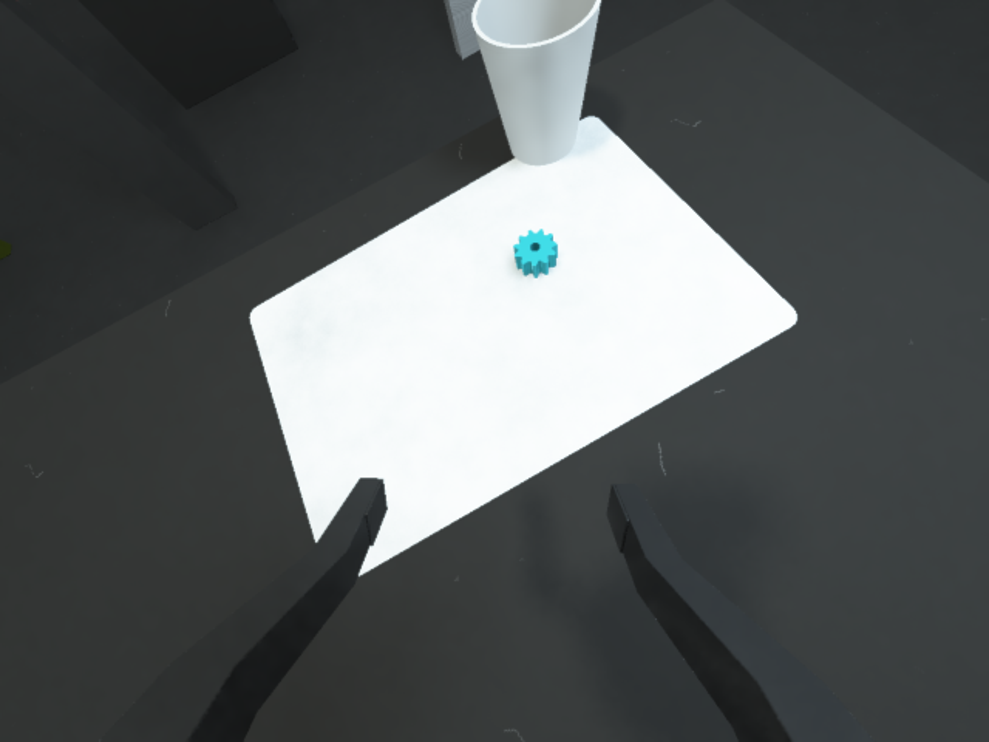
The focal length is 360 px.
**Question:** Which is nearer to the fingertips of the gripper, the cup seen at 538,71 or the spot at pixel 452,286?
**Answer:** Between the cup seen at 538,71 and the spot at pixel 452,286, the closer to the fingers is the spot at pixel 452,286.

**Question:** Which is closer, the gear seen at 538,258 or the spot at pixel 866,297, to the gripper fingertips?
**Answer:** In the comparison of the gear seen at 538,258 and the spot at pixel 866,297, the gripper's nearest is the gear seen at 538,258.

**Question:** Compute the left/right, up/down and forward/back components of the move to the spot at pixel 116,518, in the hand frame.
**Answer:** Seen from the gripper's frame, the fingertips reach the spot at pixel 116,518 by moving 12.5 in to the left, 6.0 in down and 5.3 in forward.

